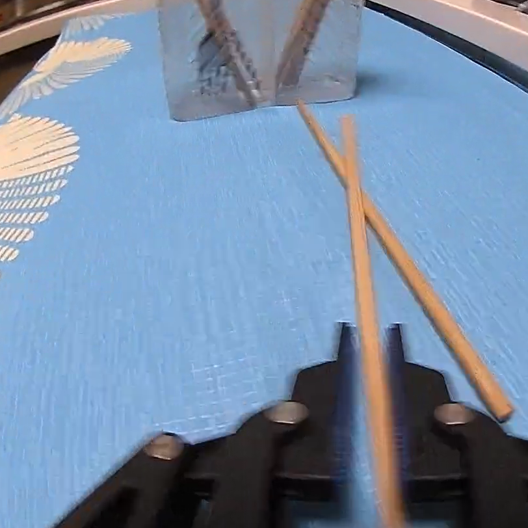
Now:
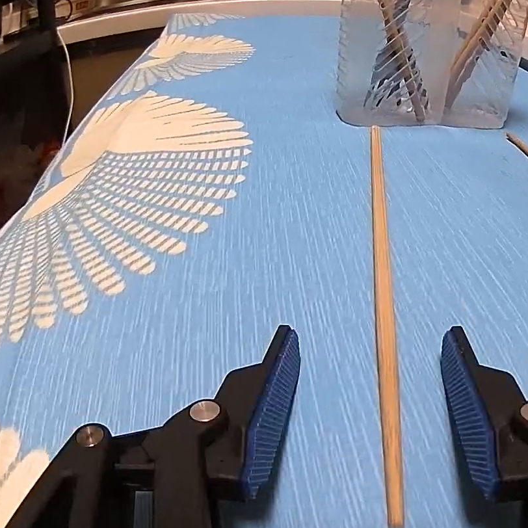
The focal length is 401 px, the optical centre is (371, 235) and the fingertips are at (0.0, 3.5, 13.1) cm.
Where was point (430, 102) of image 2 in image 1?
[262, 82]
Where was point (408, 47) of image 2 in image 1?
[226, 27]
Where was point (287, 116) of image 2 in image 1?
[123, 121]
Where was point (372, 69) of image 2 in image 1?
[193, 59]
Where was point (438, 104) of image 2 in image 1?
[270, 83]
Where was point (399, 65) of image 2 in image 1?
[218, 48]
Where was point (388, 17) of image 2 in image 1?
[203, 1]
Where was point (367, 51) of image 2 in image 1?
[182, 39]
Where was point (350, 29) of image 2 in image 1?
[165, 20]
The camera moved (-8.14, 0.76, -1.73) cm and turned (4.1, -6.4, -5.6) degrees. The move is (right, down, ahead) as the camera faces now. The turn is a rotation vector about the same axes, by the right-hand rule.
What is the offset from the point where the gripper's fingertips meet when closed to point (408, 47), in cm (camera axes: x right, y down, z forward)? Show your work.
Match in image 1: (226, 27)
Lens distortion: too large to triangulate
Estimated depth ≈ 25.9 cm
Right of the camera ≈ 2.6 cm
Down from the camera ≈ -13.2 cm
From the fingertips = (right, down, depth) - fingertips = (2.6, -13.2, 25.9) - (0.0, 3.5, 13.1) = (2.6, -16.7, 12.8) cm
If I closed now, would that point be between the fingertips? no
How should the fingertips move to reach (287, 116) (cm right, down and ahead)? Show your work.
Match in image 1: (123, 121)
Lens distortion: too large to triangulate
Estimated depth ≈ 28.4 cm
Right of the camera ≈ -6.3 cm
Down from the camera ≈ -8.8 cm
From the fingertips = (right, down, depth) - fingertips = (-6.3, -8.8, 28.4) - (0.0, 3.5, 13.1) = (-6.3, -12.3, 15.3) cm
If I closed now, would that point be between the fingertips? no
